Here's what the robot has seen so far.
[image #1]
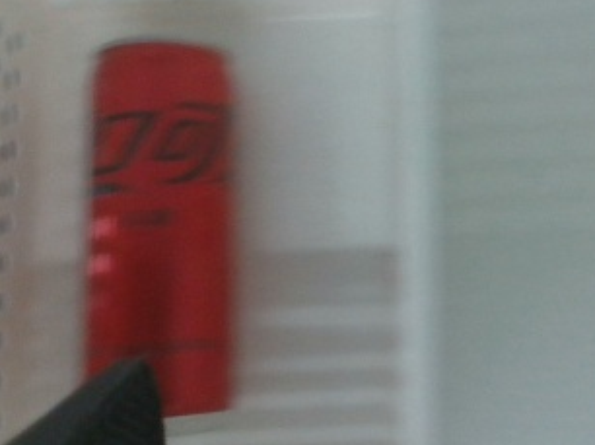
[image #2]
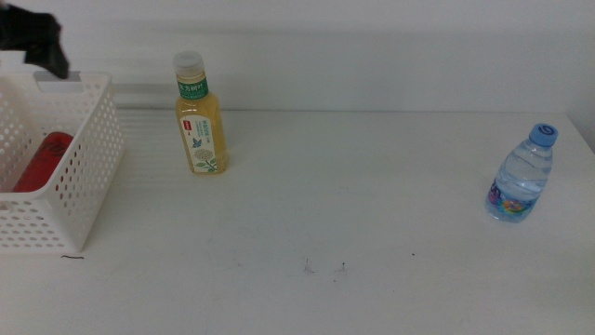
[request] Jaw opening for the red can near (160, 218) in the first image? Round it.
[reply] 5cm
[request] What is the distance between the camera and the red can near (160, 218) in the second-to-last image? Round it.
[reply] 30cm
